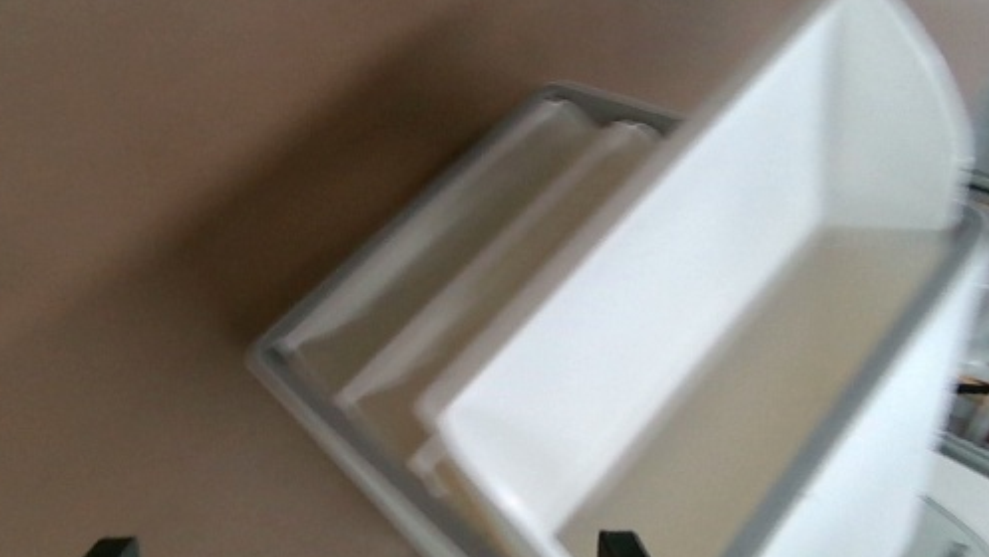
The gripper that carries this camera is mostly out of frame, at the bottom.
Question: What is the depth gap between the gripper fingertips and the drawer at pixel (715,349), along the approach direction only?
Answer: Approximately 8.7 inches

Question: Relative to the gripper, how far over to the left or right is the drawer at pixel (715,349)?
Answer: Right 6.2 inches

